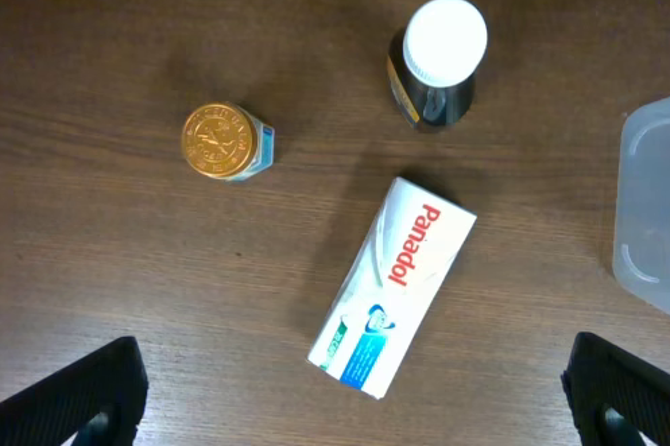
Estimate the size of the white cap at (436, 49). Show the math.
Real size ≈ 3.2 cm
Edge pixels: (413, 73), (477, 9)
Size in pixels = √((477 - 413)² + (73 - 9)²) = 91 px
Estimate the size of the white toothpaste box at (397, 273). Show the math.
Real size ≈ 11.8 cm
Edge pixels: (343, 381), (436, 197)
Size in pixels = √((436 - 343)² + (381 - 197)²) = 206 px
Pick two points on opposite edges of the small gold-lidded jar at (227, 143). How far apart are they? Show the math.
Real size ≈ 4.0 cm
Edge pixels: (227, 103), (227, 179)
Size in pixels = 179 - 103 = 76 px
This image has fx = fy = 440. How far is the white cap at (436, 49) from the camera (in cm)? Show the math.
Distance = focal length · real size / size in pixels = 440 · 3.2 / 91 = 15.5 cm
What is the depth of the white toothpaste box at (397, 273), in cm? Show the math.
Distance = focal length · real size / size in pixels = 440 · 11.8 / 206 = 25.2 cm
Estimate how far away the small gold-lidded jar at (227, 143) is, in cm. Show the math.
Distance = focal length · real size / size in pixels = 440 · 4.0 / 76 = 23.2 cm
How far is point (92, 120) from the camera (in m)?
0.284
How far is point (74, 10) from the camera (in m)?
0.281
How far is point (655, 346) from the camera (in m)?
0.272
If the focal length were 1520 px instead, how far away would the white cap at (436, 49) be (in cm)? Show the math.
Distance = focal length · real size / size in pixels = 1520 · 3.2 / 91 = 53.5 cm
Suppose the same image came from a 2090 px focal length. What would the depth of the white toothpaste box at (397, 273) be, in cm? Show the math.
Distance = focal length · real size / size in pixels = 2090 · 11.8 / 206 = 119.7 cm
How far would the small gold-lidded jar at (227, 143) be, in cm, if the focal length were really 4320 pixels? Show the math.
Distance = focal length · real size / size in pixels = 4320 · 4.0 / 76 = 227.4 cm
